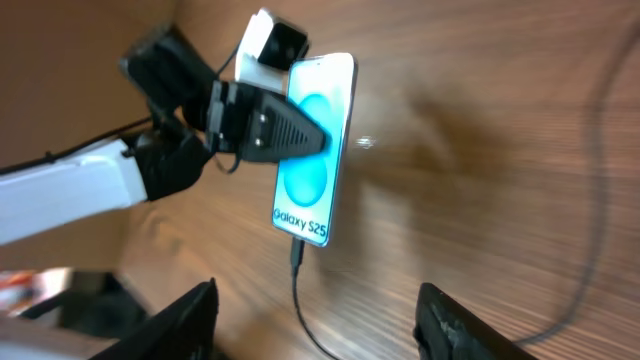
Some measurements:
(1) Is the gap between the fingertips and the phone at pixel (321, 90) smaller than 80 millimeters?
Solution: nope
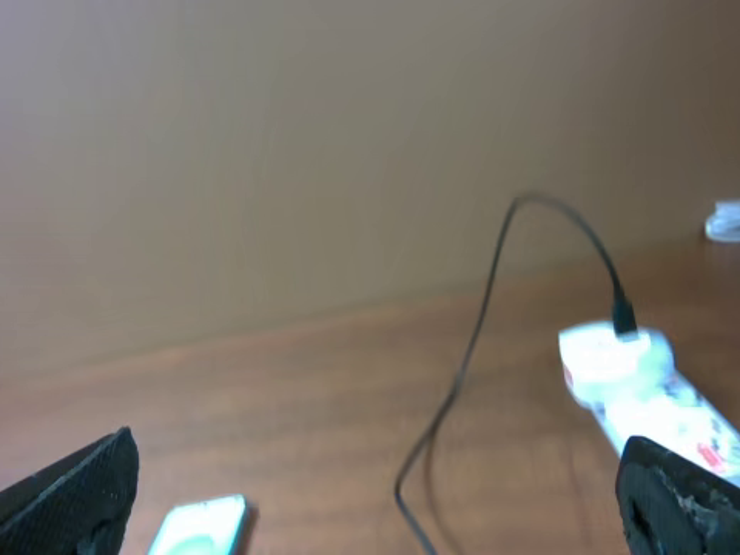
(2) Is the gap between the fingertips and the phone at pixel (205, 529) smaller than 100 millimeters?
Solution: nope
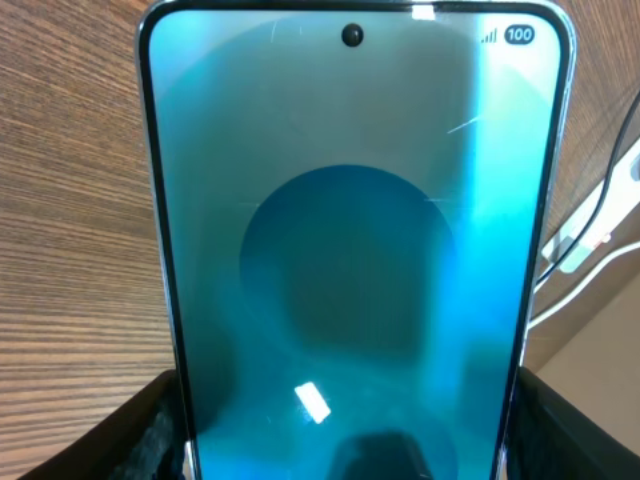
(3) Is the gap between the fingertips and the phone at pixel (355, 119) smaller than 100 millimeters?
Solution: yep
